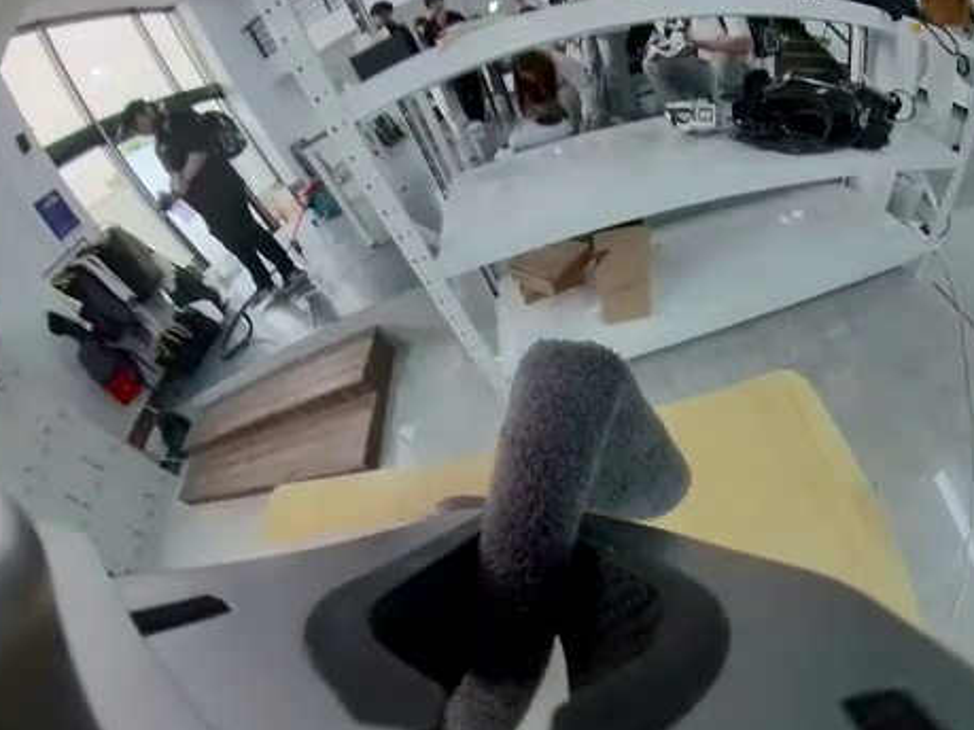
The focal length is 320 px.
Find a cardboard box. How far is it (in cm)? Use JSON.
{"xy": [620, 249], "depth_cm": 80.9}
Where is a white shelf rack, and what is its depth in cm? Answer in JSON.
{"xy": [733, 264], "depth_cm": 105.5}
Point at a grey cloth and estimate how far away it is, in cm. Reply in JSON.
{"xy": [582, 442], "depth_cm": 7.4}
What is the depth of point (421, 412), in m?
1.337
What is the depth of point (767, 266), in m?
1.012
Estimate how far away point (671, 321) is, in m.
0.988
